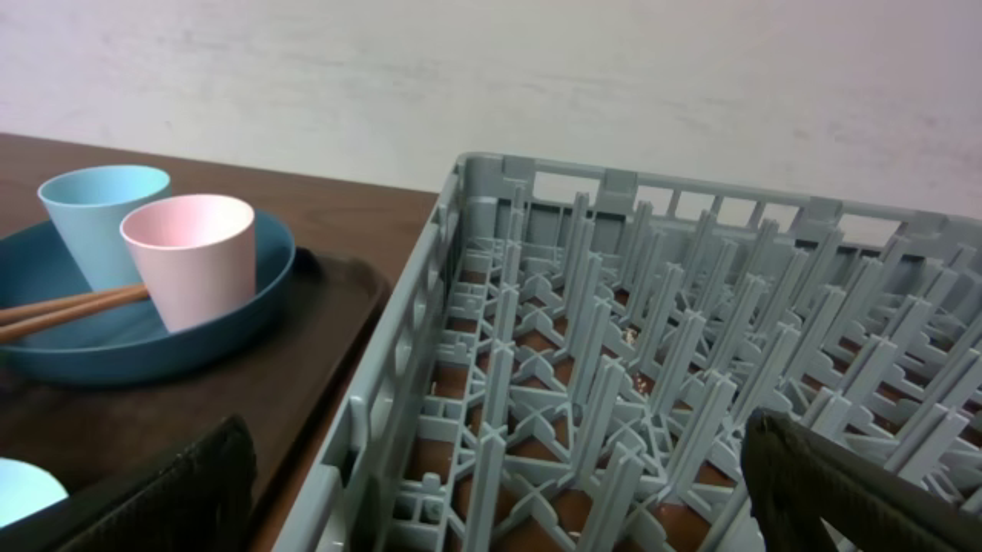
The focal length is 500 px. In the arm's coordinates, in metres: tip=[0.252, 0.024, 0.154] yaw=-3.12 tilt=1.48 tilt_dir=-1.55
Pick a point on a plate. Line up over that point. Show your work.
Plate: pixel (114, 347)
Going straight down, the gripper lands: below the picture
Gap right in the picture ≈ -0.195 m
Gap up in the picture ≈ 0.144 m
Picture right, in the arm's axes = (cos(yaw), sin(yaw)) = (cos(-3.12), sin(-3.12)) = (-1.000, -0.022)
Picture up, in the arm's axes = (-sin(yaw), cos(yaw)) = (0.022, -1.000)
Move = gap right × picture right + gap up × picture up = -0.195 × (-1.000, -0.022) + 0.144 × (0.022, -1.000) = (0.198, -0.140) m
Goal = tip + move = (0.252, 0.024) + (0.198, -0.140) = (0.450, -0.116) m
Length of the move = √(0.198² + (-0.140)²) = 0.242 m
Lined up already (within 0.02 m)? 0.242 ≥ 0.02, so no
